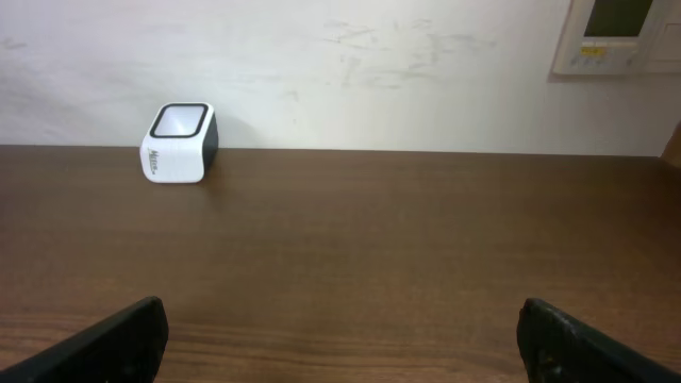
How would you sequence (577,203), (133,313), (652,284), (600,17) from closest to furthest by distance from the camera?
1. (133,313)
2. (652,284)
3. (577,203)
4. (600,17)

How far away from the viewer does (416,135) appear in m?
0.62

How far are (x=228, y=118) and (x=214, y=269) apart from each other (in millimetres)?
338

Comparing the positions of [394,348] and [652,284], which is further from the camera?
[652,284]

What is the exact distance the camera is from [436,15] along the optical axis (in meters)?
0.53

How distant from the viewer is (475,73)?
569 mm

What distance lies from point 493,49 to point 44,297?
26.01 inches

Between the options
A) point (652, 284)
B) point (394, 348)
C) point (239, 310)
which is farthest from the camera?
point (652, 284)

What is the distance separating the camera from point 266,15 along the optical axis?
531 millimetres

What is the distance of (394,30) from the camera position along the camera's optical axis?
0.54 meters

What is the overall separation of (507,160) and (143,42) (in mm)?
643

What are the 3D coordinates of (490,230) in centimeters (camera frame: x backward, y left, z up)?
(-42.3, -18.8, -4.9)

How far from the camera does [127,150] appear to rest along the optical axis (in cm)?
62.6

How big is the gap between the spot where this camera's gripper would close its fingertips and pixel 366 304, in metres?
0.24

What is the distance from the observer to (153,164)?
0.50 m

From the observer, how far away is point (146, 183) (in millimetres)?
518

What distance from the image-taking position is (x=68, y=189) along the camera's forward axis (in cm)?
50.1

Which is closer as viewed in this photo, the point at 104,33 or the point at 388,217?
the point at 388,217

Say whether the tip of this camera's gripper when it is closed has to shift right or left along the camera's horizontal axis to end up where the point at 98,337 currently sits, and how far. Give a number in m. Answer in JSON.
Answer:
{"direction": "left", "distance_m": 0.049}

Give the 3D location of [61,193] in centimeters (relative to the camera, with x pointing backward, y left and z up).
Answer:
(-49.1, 39.7, -0.4)

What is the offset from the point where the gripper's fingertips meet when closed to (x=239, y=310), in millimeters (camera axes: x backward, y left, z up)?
(-218, 88, -74)

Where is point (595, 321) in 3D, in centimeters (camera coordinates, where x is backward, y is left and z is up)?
(-30.4, -23.0, -11.7)

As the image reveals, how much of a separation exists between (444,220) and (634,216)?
0.26 meters

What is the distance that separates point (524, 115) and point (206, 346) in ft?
1.97

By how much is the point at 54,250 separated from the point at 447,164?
55.3cm

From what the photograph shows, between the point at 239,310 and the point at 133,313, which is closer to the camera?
the point at 133,313

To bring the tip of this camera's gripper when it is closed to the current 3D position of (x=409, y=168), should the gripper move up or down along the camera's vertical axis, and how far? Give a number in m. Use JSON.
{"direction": "up", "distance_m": 0.070}
